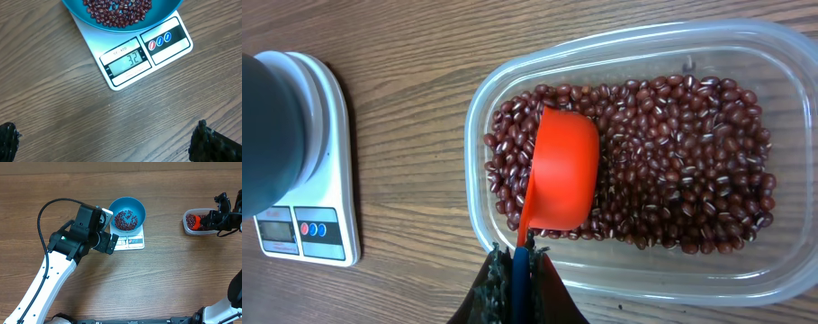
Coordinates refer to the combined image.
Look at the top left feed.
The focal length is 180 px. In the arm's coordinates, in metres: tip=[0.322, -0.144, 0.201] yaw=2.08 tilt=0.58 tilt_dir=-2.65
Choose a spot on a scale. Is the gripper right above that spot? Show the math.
Scale: pixel (144, 56)
Spot straight below the gripper: (105, 104)
Offset right in the image: about 0.060 m
Offset up in the image: about 0.077 m
Image right, in the arm's axes = (cos(yaw), sin(yaw)) = (cos(2.08), sin(2.08)) = (-0.487, 0.873)
Image up, in the arm's axes = (-sin(yaw), cos(yaw)) = (-0.873, -0.487)
Move = offset right * image right + offset up * image up = 0.060 * (-0.487, 0.873) + 0.077 * (-0.873, -0.487) = (-0.096, 0.015) m
Goal = tip + move = (0.322, -0.144) + (-0.096, 0.015) = (0.226, -0.129) m
Length of the move = sqrt((-0.096)^2 + 0.015^2) = 0.097 m
Lined up (within 0.02 m)? 0.097 >= 0.02, so no
